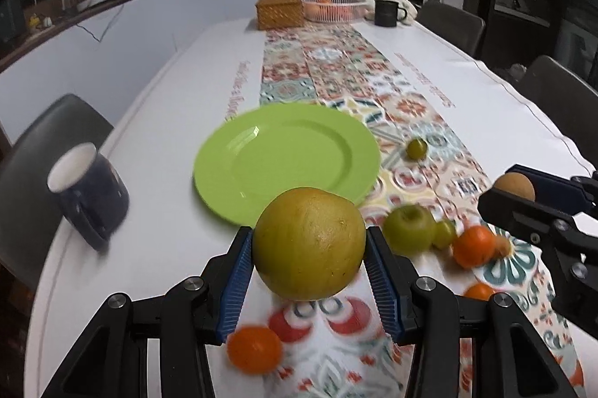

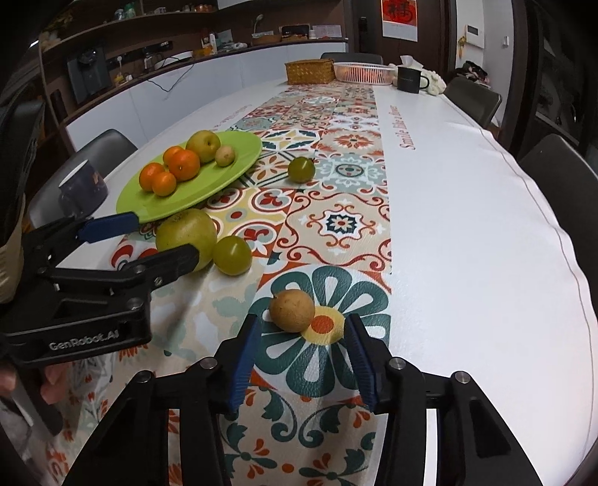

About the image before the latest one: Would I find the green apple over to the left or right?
Right.
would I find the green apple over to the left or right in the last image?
Left.
